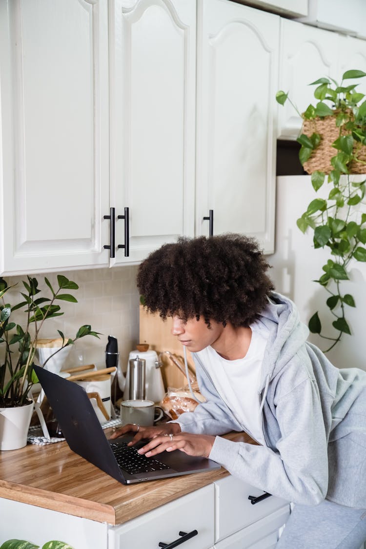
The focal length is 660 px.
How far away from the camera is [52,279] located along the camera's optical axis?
221 centimetres

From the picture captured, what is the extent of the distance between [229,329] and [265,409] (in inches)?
8.8

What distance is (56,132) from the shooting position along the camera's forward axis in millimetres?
1711

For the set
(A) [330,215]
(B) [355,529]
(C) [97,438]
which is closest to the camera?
(C) [97,438]

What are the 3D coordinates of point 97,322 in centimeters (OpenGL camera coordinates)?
(-31, -17, -237)

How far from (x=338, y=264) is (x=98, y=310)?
0.87 m

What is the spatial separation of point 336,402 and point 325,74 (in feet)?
4.45

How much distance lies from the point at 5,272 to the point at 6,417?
1.36 feet

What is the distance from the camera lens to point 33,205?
1672mm

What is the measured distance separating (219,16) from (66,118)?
0.74 metres

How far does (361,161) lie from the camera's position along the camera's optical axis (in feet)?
7.46

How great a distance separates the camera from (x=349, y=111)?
7.37 feet

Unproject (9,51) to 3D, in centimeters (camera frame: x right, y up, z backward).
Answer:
(-42, 53, -158)

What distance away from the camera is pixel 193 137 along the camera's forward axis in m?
2.11

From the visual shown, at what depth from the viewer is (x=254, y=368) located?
1.73 metres

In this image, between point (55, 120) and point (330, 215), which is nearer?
point (55, 120)

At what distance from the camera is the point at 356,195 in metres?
2.27

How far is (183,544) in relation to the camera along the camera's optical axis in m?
1.60

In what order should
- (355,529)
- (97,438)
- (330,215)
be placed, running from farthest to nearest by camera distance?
(330,215), (355,529), (97,438)

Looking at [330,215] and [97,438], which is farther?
[330,215]

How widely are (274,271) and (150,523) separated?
1304 mm

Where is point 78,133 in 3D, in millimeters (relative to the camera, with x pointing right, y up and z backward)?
(-278, 376, -1768)
